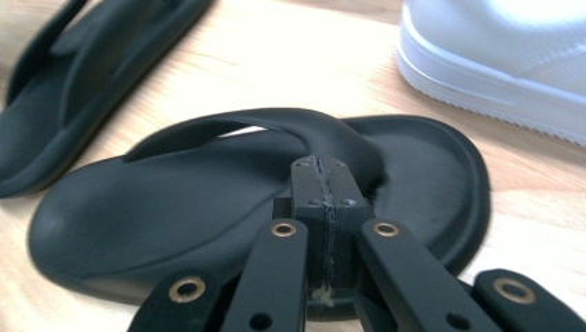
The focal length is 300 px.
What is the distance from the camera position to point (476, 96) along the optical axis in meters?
0.172

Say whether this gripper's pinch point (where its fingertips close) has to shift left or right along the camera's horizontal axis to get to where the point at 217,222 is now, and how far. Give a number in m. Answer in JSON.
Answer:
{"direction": "left", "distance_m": 0.053}

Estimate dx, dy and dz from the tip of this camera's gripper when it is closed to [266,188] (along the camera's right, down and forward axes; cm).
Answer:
(-2.4, 0.5, 6.5)

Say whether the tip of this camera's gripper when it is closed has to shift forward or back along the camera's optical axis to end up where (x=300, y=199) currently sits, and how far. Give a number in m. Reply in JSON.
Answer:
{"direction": "back", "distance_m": 0.030}

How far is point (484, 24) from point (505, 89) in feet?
0.127

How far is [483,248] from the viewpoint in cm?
15.5

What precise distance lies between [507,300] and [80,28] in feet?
1.196

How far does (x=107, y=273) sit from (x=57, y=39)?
0.763 feet

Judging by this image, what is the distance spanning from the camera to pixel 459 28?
0.490 feet

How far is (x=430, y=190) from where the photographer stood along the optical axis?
161mm

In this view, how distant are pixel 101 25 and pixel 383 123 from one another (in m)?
0.224

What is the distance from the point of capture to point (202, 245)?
17.4 centimetres

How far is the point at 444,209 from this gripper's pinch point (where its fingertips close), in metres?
0.079

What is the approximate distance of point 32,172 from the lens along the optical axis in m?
0.226

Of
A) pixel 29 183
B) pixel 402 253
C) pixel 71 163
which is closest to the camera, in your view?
pixel 402 253

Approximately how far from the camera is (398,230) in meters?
0.072

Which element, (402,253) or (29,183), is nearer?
(402,253)

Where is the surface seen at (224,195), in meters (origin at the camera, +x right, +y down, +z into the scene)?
(-0.041, 0.018, 0.183)

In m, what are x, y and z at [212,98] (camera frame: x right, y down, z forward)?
(-0.065, -0.055, 0.245)

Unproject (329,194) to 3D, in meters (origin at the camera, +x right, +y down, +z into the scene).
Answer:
(0.011, 0.008, 0.086)

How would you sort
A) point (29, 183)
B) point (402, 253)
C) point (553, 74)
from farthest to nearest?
point (29, 183), point (553, 74), point (402, 253)

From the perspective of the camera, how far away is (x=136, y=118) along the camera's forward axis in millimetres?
256

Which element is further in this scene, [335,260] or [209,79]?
[209,79]

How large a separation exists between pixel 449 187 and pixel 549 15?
85mm

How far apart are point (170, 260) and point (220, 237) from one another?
32 millimetres

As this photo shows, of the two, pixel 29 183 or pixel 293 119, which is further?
pixel 29 183

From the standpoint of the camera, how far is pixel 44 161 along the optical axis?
22.8 centimetres
